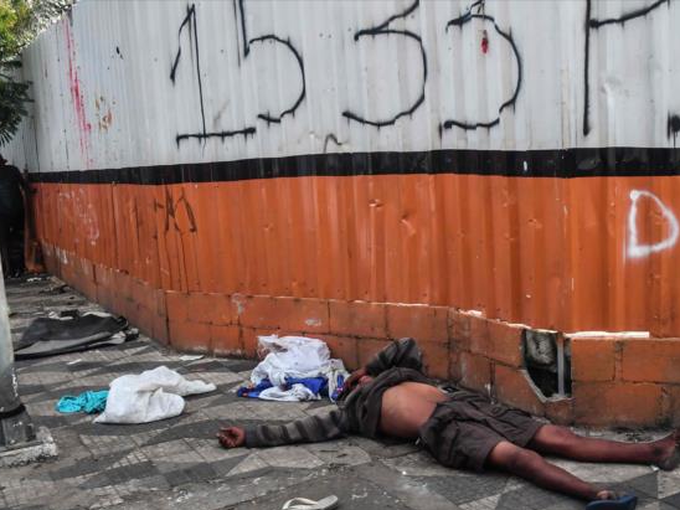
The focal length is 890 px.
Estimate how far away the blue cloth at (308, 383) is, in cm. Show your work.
Edge pixels: (286, 383), (327, 394)
True size: about 28.0 cm
Size in pixels = sqrt((327 - 286)^2 + (394 - 383)^2) = 42 px
Distance = focal length * true size / size in pixels = 890 * 28.0 / 42 = 593.3 cm
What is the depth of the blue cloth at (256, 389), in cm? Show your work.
Edge pixels: (236, 395), (272, 385)
True size: about 25.2 cm
Size in pixels = sqrt((272 - 236)^2 + (395 - 385)^2) = 37 px
Distance = focal length * true size / size in pixels = 890 * 25.2 / 37 = 606.2 cm
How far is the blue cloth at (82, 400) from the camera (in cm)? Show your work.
Edge pixels: (56, 404), (106, 401)
True size: about 32.8 cm
Size in pixels = sqrt((106 - 56)^2 + (404 - 401)^2) = 50 px
Distance = focal length * true size / size in pixels = 890 * 32.8 / 50 = 583.8 cm
